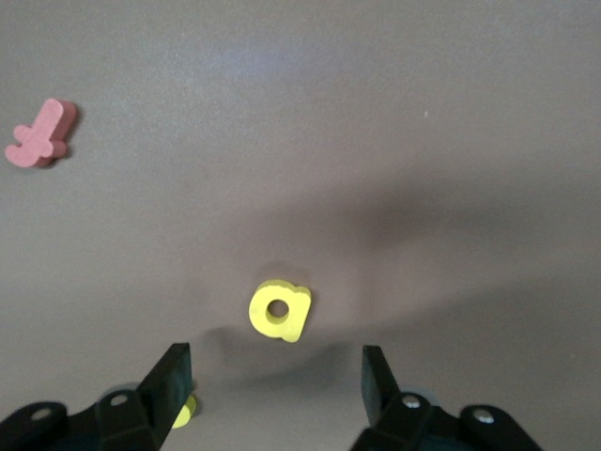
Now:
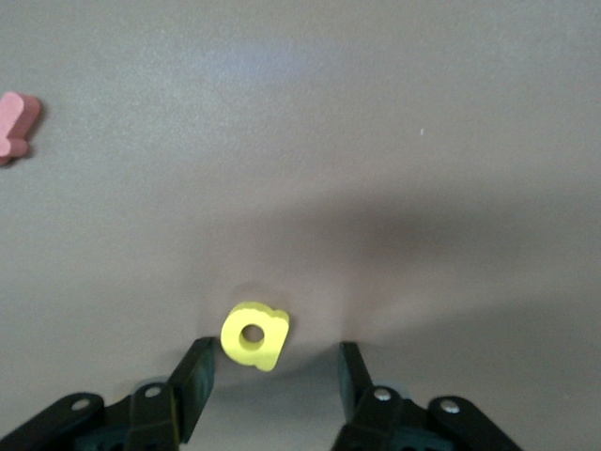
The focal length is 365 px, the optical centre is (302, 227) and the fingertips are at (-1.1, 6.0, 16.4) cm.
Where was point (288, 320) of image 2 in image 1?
[310, 295]
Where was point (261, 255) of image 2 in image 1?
[282, 236]
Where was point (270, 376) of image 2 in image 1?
[295, 348]
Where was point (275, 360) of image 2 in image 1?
[300, 332]
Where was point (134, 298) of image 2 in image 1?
[168, 281]
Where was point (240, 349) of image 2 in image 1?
[267, 323]
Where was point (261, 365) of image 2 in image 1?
[287, 337]
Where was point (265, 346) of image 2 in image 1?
[290, 319]
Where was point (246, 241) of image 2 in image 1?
[268, 223]
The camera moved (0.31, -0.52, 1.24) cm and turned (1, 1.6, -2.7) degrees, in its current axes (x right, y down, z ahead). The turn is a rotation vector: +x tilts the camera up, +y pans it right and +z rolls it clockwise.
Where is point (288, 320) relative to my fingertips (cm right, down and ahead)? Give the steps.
Same point in image 1: (310, 295)
Lens distortion: small
With the camera's turn undone = (310, 295) rotated by (-1, -1.6, 2.7) degrees = (296, 302)
Parallax in y = 302 - 320 = -18 px
Pixels from centre = 302 - 227 = 75 px
Depth = (focal length · move down - pixels from centre · move ahead) / parallax = (365 · (-0.52) - 75 · 1.24) / (-18) = (-189.8 - 93) / (-18) = -282.8 / (-18) = 15.7 cm
Right of the camera = (x - centre x) · depth / focal length = (288 - 302) · 15.7 / 365 = -0.6 cm
Down from the camera = (y - centre y) · depth / focal length = (320 - 227) · 15.7 / 365 = 4.0 cm
From the fingertips = (right, down, depth) - fingertips = (-0.6, 4.0, 15.7) - (-1.1, 6.0, 16.4) = (0.5, -2.0, -0.7) cm
Between the fingers? no
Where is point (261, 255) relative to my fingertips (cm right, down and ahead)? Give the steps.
Same point in image 1: (282, 236)
Lens distortion: small
With the camera's turn undone = (282, 236) rotated by (-1, -1.6, 2.7) degrees = (271, 241)
Parallax in y = 241 - 255 = -14 px
Pixels from centre = 241 - 227 = 14 px
Depth = (focal length · move down - pixels from centre · move ahead) / parallax = (365 · (-0.52) - 14 · 1.24) / (-14) = (-189.8 - 17.36) / (-14) = -207.16 / (-14) = 14.8 cm
Right of the camera = (x - centre x) · depth / focal length = (261 - 302) · 14.8 / 365 = -1.7 cm
Down from the camera = (y - centre y) · depth / focal length = (255 - 227) · 14.8 / 365 = 1.1 cm
From the fingertips = (right, down, depth) - fingertips = (-1.7, 1.1, 14.8) - (-1.1, 6.0, 16.4) = (-0.6, -4.9, -1.6) cm
Between the fingers? no
